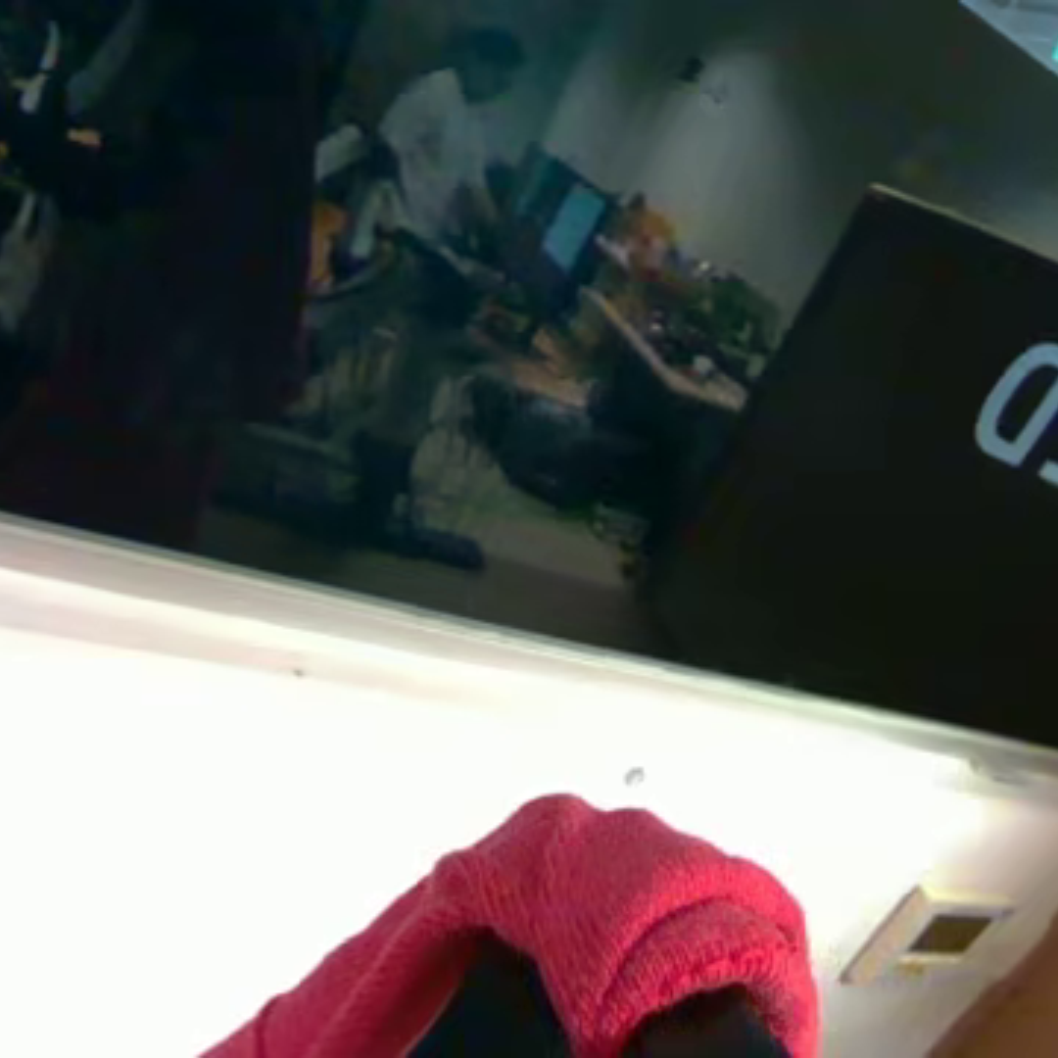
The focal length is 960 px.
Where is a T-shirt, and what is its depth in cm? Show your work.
Pixel: (433, 130)
Edges: (400, 167), (484, 141)
Size in pixels = sqrt((484 - 400)^2 + (167 - 141)^2) = 88 px
Physical size ≈ 4.2 cm
Depth = focal length * physical size / size in pixels = 960 * 4.2 / 88 = 45.8 cm
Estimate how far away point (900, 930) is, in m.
0.837
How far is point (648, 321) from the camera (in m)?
0.519
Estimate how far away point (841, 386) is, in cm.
57.5
